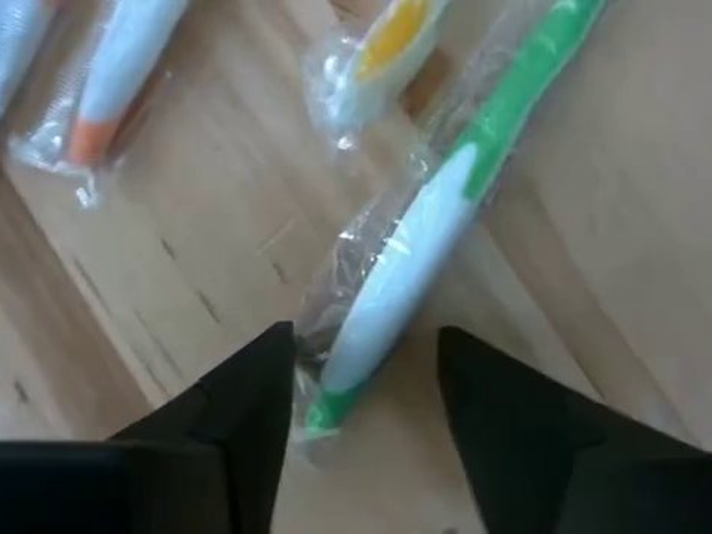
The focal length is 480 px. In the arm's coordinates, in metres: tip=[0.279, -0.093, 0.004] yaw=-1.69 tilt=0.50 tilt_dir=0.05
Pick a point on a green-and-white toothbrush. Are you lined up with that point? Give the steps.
Green-and-white toothbrush: pixel (427, 251)
Spot straight below the gripper: (371, 355)
Offset right in the picture: about 0.013 m
Offset up in the picture: about 0.022 m
Picture right, in the arm's axes = (cos(yaw), sin(yaw)) = (cos(-1.69), sin(-1.69)) = (-0.119, -0.993)
Picture up, in the arm's axes = (-sin(yaw), cos(yaw)) = (0.993, -0.119)
Move = offset right * picture right + offset up * picture up = 0.013 * (-0.119, -0.993) + 0.022 * (0.993, -0.119) = (0.020, -0.016) m
Goal = tip + move = (0.279, -0.093) + (0.020, -0.016) = (0.299, -0.109) m
Distance to move = sqrt(0.020^2 + (-0.016)^2) = 0.026 m
Lined up (within 0.02 m)? 0.026 >= 0.02, so no
